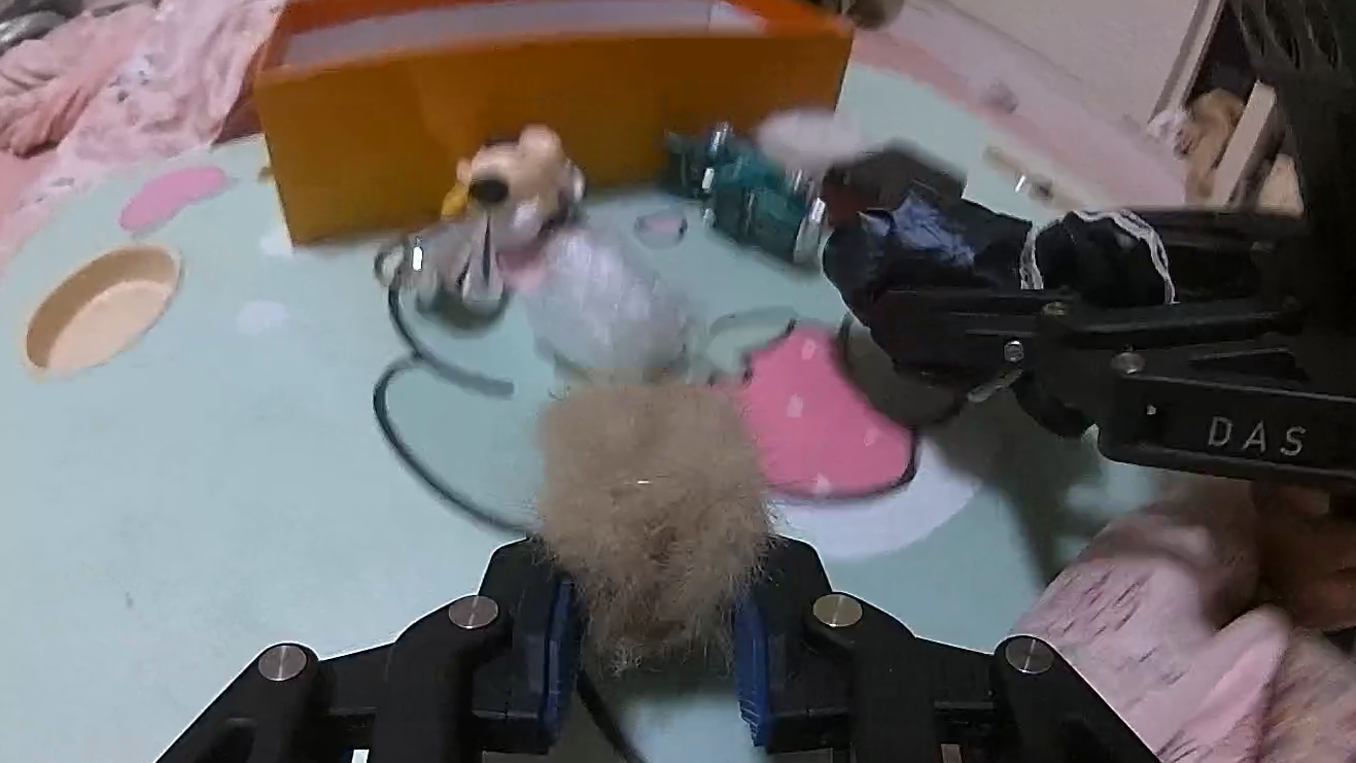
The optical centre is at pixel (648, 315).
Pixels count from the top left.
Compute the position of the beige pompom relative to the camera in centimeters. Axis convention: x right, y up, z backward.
(0.1, -2.5, -9.5)
